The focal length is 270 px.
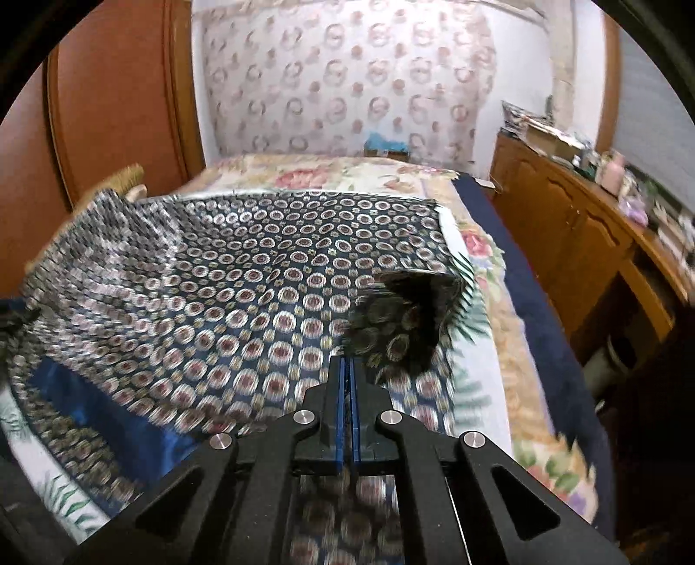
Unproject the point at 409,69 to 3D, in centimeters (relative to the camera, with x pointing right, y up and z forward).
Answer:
(45.4, 163.6, 137.5)

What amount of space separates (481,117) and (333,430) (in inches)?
90.38

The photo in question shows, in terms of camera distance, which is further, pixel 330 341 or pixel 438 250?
pixel 438 250

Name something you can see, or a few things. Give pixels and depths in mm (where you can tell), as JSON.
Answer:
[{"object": "wooden cabinet", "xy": [586, 234]}, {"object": "floral bedspread", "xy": [515, 343], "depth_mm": 497}, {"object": "cloth", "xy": [403, 317]}]

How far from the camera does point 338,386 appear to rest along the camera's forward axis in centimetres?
9.3

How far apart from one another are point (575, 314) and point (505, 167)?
48.59 inches

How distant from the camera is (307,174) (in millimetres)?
1197

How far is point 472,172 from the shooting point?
6.061 ft

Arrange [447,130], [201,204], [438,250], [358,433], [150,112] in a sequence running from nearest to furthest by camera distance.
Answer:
[358,433]
[438,250]
[201,204]
[150,112]
[447,130]

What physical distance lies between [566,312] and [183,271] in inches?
56.14

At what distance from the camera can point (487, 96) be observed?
1390mm

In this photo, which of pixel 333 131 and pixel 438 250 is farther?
pixel 333 131

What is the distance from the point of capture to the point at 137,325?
0.176 meters

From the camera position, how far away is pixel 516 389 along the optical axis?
416 millimetres

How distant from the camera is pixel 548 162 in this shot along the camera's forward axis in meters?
1.035

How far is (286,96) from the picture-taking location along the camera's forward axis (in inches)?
63.34

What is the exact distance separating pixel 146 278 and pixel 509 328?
2.152 feet

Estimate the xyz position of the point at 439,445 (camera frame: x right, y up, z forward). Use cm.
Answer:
(2.7, -4.2, 6.5)
